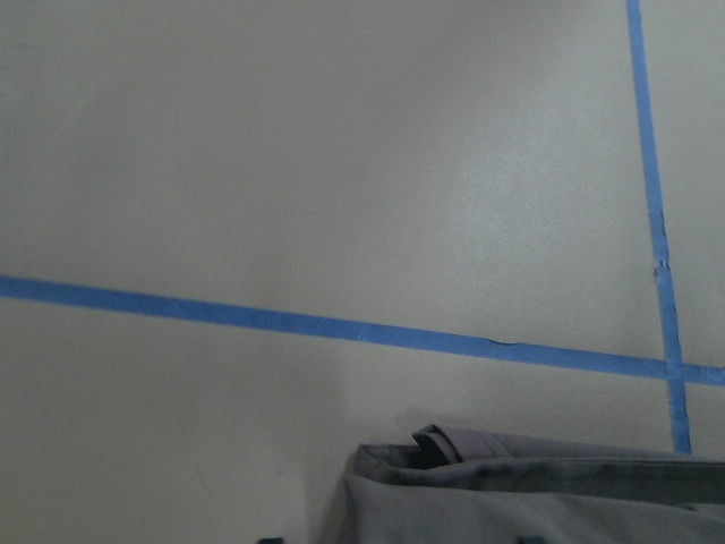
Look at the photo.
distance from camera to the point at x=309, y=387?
24.7 centimeters
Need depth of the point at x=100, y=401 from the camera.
23.3 centimeters
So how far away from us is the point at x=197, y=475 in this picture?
22.8 centimeters
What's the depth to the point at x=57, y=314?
24.2 centimeters
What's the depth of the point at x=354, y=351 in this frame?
25.5 centimeters
